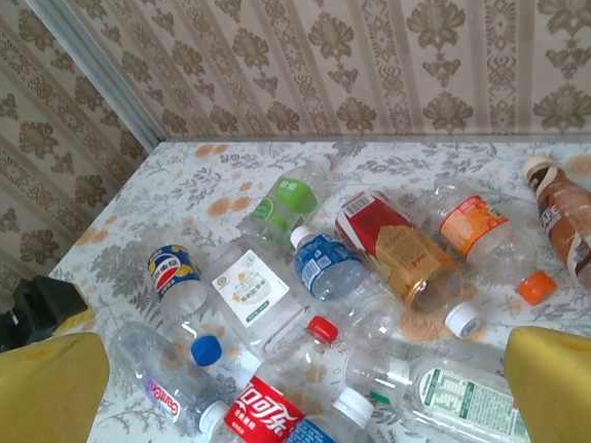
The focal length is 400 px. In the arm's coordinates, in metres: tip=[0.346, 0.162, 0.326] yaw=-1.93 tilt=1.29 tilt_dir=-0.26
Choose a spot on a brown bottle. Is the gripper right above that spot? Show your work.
Brown bottle: pixel (576, 222)
Spot straight below the gripper: below the picture
Gap right in the picture ≈ 0.172 m
Gap up in the picture ≈ 0.198 m
Picture right, in the arm's axes = (cos(yaw), sin(yaw)) = (cos(-1.93), sin(-1.93)) = (-0.352, -0.936)
Picture up, in the arm's axes = (-sin(yaw), cos(yaw)) = (0.936, -0.352)
Move = gap right * picture right + gap up * picture up = 0.172 * (-0.352, -0.936) + 0.198 * (0.936, -0.352) = (0.125, -0.231) m
New position = tip + move = (0.346, 0.162) + (0.125, -0.231) = (0.471, -0.069) m
Length of the move = sqrt(0.125^2 + (-0.231)^2) = 0.263 m
Lined up (within 0.02 m)? 0.263 >= 0.02, so no
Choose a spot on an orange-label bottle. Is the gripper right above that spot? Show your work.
Orange-label bottle: pixel (483, 232)
Spot straight below the gripper: below the picture
Gap right in the picture ≈ 0.098 m
Gap up in the picture ≈ 0.216 m
Picture right, in the arm's axes = (cos(yaw), sin(yaw)) = (cos(-1.93), sin(-1.93)) = (-0.352, -0.936)
Picture up, in the arm's axes = (-sin(yaw), cos(yaw)) = (0.936, -0.352)
Move = gap right * picture right + gap up * picture up = 0.098 * (-0.352, -0.936) + 0.216 * (0.936, -0.352) = (0.168, -0.168) m
New position = tip + move = (0.346, 0.162) + (0.168, -0.168) = (0.514, -0.006) m
Length of the move = sqrt(0.168^2 + (-0.168)^2) = 0.238 m
Lined up (within 0.02 m)? 0.238 >= 0.02, so no
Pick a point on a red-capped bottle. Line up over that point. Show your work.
Red-capped bottle: pixel (324, 330)
Spot straight below the gripper: below the picture
Gap right in the picture ≈ -0.073 m
Gap up in the picture ≈ 0.155 m
Picture right, in the arm's axes = (cos(yaw), sin(yaw)) = (cos(-1.93), sin(-1.93)) = (-0.352, -0.936)
Picture up, in the arm's axes = (-sin(yaw), cos(yaw)) = (0.936, -0.352)
Move = gap right * picture right + gap up * picture up = -0.073 * (-0.352, -0.936) + 0.155 * (0.936, -0.352) = (0.171, 0.014) m
New position = tip + move = (0.346, 0.162) + (0.171, 0.014) = (0.517, 0.176) m
Length of the move = sqrt(0.171^2 + 0.014^2) = 0.172 m
Already lined up (within 0.02 m)? 0.172 >= 0.02, so no
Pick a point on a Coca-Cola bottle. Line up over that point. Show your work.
Coca-Cola bottle: pixel (267, 412)
Spot straight below the gripper: below the picture
Gap right in the picture ≈ -0.124 m
Gap up in the picture ≈ 0.082 m
Picture right, in the arm's axes = (cos(yaw), sin(yaw)) = (cos(-1.93), sin(-1.93)) = (-0.352, -0.936)
Picture up, in the arm's axes = (-sin(yaw), cos(yaw)) = (0.936, -0.352)
Move = gap right * picture right + gap up * picture up = -0.124 * (-0.352, -0.936) + 0.082 * (0.936, -0.352) = (0.120, 0.087) m
New position = tip + move = (0.346, 0.162) + (0.120, 0.087) = (0.466, 0.249) m
Length of the move = sqrt(0.120^2 + 0.087^2) = 0.148 m
Already lined up (within 0.02 m)? 0.148 >= 0.02, so no
